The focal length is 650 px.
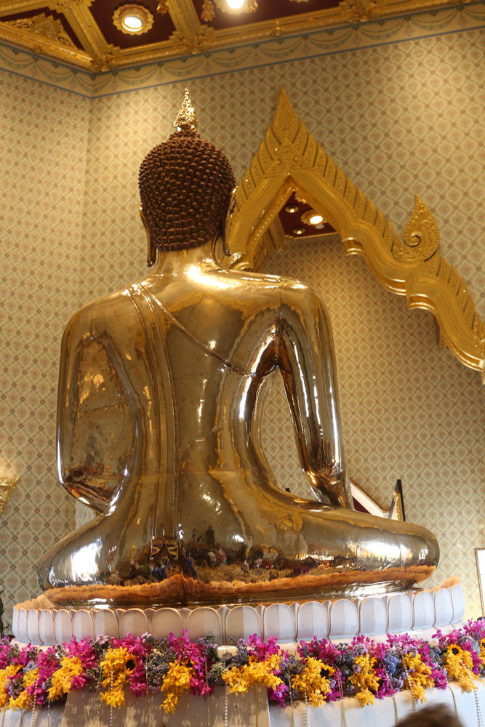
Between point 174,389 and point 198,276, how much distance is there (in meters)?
0.39

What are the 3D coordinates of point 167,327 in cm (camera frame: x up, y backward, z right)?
(11, -195, -23)

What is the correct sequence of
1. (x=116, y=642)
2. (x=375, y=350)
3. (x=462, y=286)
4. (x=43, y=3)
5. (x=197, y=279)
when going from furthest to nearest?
(x=375, y=350), (x=43, y=3), (x=462, y=286), (x=197, y=279), (x=116, y=642)

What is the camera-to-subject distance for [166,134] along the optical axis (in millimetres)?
4988

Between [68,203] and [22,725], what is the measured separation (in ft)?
13.4

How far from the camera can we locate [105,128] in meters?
5.16

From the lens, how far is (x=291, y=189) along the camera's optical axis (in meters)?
4.61

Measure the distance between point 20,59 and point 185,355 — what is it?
13.8 ft

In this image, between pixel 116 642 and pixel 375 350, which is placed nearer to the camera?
pixel 116 642

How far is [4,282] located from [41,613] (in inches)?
130

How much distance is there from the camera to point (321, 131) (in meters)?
4.66

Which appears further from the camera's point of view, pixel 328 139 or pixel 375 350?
pixel 375 350

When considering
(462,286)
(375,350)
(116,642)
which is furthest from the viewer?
(375,350)

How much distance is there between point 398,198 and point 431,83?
949 mm

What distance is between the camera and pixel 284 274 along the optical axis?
24.9 ft

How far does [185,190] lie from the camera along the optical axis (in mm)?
2182

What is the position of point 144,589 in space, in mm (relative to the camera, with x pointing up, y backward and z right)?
(-576, -1648, -250)

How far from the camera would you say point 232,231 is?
4.45 m

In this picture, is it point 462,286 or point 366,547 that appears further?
point 462,286

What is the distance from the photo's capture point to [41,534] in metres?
4.26

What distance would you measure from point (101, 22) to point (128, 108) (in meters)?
0.67

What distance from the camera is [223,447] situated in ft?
6.11

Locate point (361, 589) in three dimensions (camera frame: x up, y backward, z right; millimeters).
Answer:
(-590, -1683, 311)
